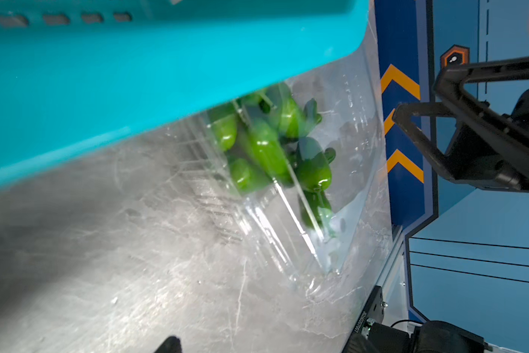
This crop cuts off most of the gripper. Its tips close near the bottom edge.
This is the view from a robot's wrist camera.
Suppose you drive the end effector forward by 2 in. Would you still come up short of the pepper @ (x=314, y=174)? yes
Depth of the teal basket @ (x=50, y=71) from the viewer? 1.7 in
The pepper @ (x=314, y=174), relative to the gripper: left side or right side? right
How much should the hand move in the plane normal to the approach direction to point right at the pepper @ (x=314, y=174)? 1.3 in right and 1.1 in up
